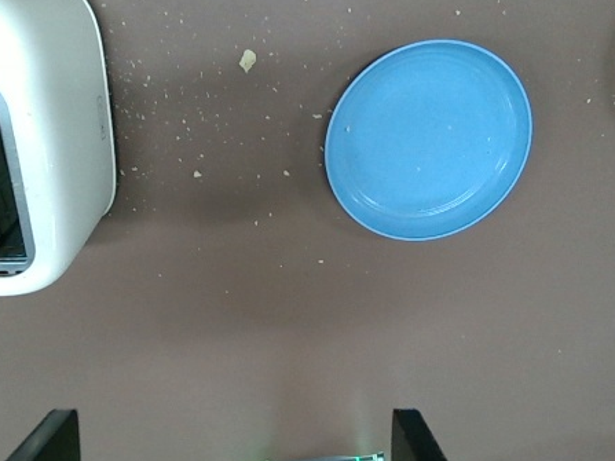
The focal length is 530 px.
If the camera pans left, will the plate @ (x=429, y=131) drift toward the middle of the frame? -> no
Would the centre of the photo get closer to the plate @ (x=429, y=131) if the plate @ (x=429, y=131) were nudged slightly leftward? -> yes
